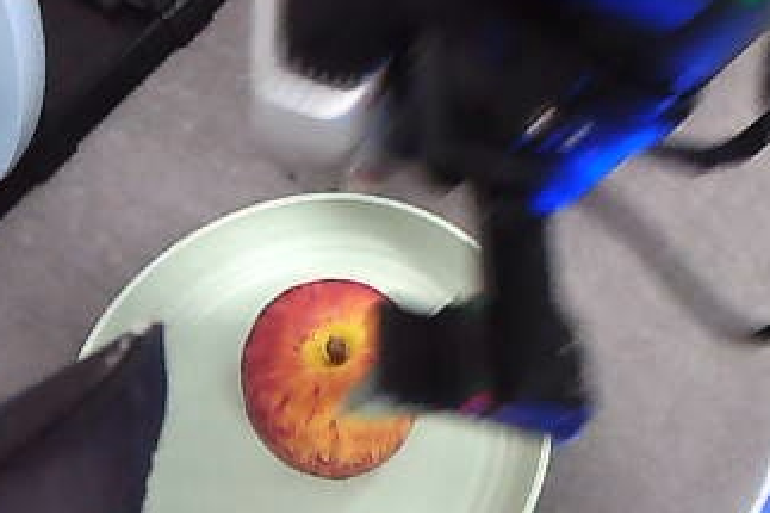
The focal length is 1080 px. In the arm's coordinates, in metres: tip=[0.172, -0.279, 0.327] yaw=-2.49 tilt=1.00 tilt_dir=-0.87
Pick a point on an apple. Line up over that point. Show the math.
Apple: pixel (313, 337)
Where the gripper would land: below the picture
Error right in the picture: about -0.084 m
Error up in the picture: about 0.127 m
Picture right, in the arm's axes = (cos(yaw), sin(yaw)) = (cos(-2.49), sin(-2.49)) = (-0.795, -0.606)
Picture up, in the arm's axes = (-sin(yaw), cos(yaw)) = (0.606, -0.795)
Move = error right * picture right + error up * picture up = -0.084 * (-0.795, -0.606) + 0.127 * (0.606, -0.795) = (0.144, -0.050) m
Target = tip + move = (0.172, -0.279) + (0.144, -0.050) = (0.316, -0.329) m
Distance to move = sqrt(0.144^2 + (-0.050)^2) = 0.152 m
Lined up before the move (within 0.02 m)? 0.152 >= 0.02, so no
